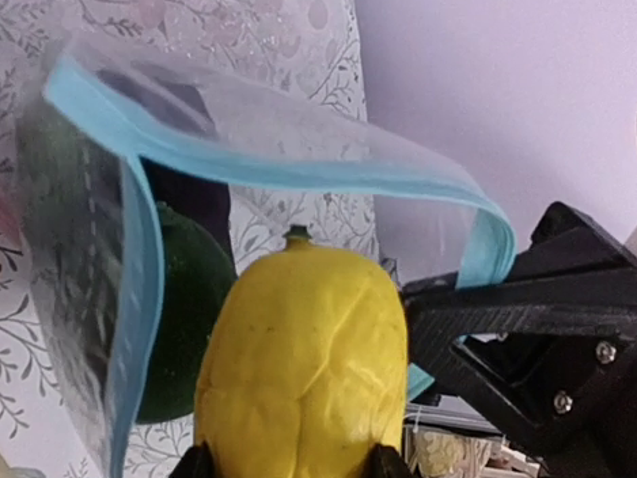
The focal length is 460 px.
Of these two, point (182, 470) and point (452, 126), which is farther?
point (452, 126)

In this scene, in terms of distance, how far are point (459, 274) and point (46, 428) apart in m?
0.218

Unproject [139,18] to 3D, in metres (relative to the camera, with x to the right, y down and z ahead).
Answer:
(-0.109, -0.137, 0.249)

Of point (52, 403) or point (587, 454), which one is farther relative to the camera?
point (52, 403)

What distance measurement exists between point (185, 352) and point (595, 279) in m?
0.121

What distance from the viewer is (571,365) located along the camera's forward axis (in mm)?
123

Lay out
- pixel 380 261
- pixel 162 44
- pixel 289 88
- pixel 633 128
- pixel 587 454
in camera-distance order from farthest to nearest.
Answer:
1. pixel 380 261
2. pixel 633 128
3. pixel 289 88
4. pixel 162 44
5. pixel 587 454

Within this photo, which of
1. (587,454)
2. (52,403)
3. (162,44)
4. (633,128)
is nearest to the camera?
(587,454)

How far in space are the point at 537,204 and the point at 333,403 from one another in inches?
23.39

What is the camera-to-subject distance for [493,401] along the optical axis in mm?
125

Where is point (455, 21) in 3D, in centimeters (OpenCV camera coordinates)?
(19.0, -29.4, 56.4)

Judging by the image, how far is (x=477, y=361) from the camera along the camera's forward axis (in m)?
0.127

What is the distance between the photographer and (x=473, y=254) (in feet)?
0.363

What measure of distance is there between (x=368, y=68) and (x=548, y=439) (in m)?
0.593

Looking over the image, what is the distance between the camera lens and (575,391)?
0.119 metres

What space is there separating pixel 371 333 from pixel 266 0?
0.371 m

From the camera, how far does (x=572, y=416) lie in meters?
0.121

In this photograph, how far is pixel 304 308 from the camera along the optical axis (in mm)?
87

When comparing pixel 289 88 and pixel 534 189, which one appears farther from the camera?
pixel 534 189

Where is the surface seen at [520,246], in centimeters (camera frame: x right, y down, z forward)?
(28.8, 1.1, 61.7)

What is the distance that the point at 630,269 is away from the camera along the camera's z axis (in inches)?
4.66

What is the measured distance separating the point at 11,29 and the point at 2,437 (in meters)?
0.201

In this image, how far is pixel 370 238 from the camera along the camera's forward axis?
62.5cm
